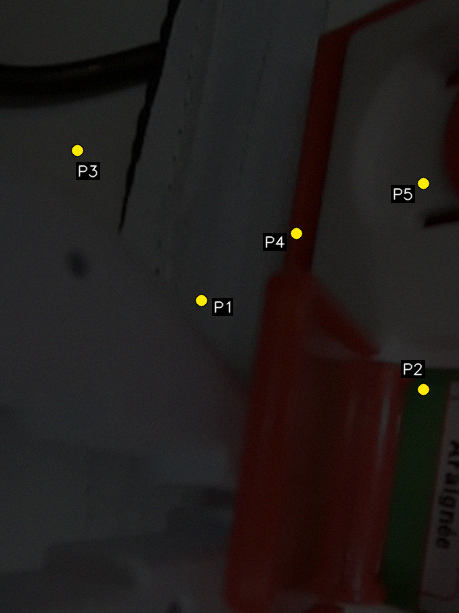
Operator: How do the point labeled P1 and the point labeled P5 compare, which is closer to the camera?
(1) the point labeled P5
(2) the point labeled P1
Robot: (1)
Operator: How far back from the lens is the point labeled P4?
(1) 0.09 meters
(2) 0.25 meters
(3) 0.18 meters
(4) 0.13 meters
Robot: (1)
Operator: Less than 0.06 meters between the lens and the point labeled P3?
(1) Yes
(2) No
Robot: (2)
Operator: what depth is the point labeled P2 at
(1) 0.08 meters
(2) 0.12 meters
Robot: (1)
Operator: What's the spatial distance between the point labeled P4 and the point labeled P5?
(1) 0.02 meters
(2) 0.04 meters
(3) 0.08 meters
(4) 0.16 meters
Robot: (1)
